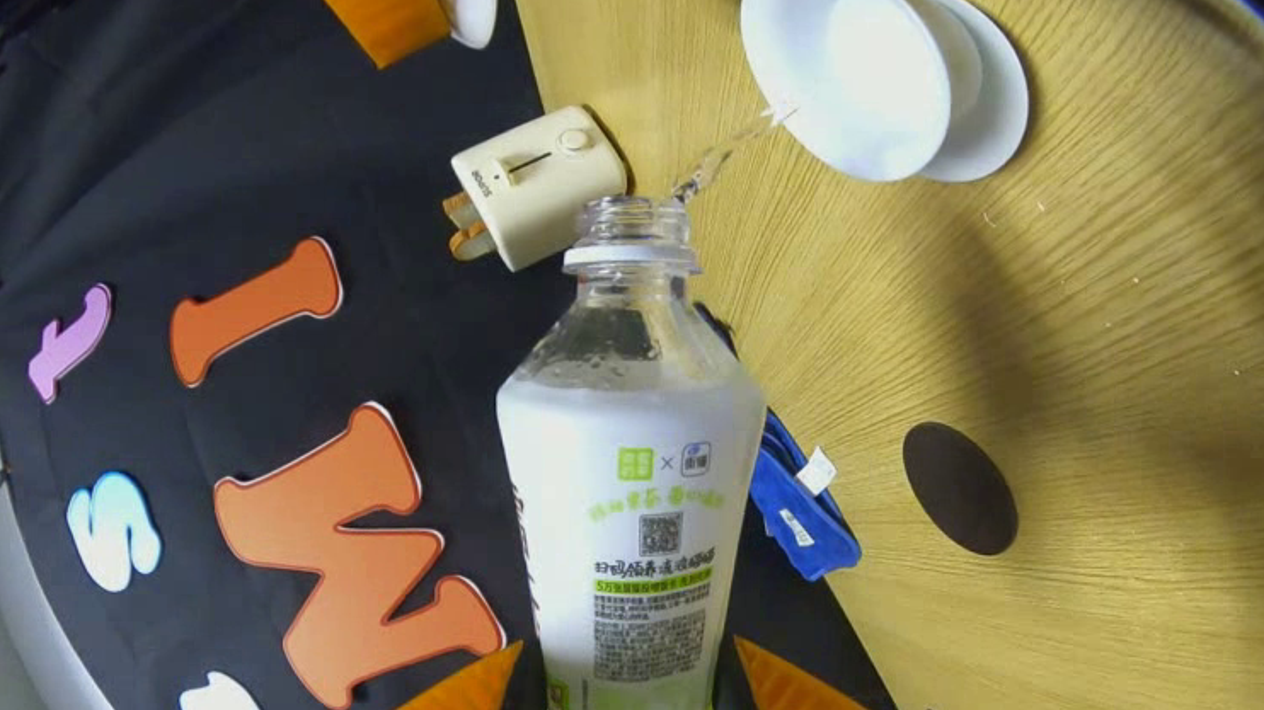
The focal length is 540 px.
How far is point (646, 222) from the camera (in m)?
0.098
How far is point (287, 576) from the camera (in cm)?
55.4
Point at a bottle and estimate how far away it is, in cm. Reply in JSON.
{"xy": [627, 406], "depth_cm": 8.7}
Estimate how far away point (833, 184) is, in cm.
20.7
